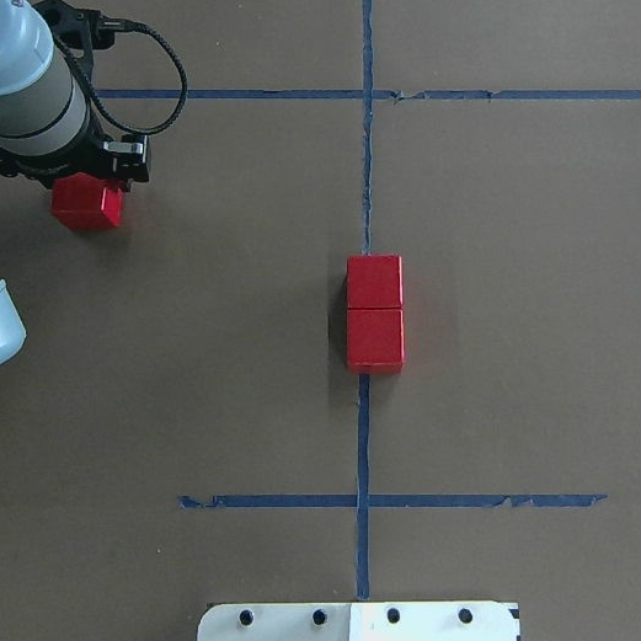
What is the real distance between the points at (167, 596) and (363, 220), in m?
0.374
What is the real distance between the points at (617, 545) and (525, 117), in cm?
41.5
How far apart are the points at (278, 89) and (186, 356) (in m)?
0.288
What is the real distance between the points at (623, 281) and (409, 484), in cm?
27.8
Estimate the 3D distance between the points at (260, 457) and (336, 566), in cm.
11.4
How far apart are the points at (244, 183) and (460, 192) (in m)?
0.217
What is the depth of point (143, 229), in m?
0.847
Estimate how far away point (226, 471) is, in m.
0.763
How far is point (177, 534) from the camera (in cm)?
74.5
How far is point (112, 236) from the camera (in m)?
0.841
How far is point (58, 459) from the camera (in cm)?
76.5
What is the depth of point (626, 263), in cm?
83.6
